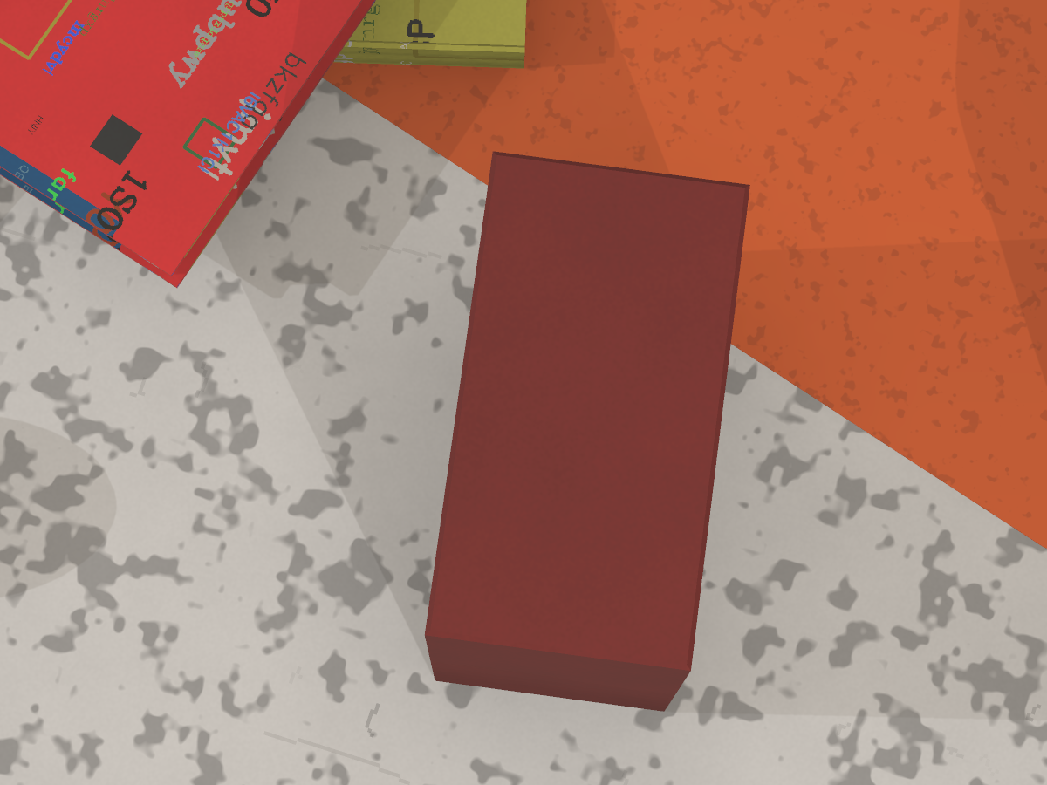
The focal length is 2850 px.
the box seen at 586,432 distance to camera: 0.45 m
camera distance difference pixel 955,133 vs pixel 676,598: 0.09 m
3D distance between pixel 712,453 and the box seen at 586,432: 0.02 m
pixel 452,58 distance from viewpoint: 0.53 m
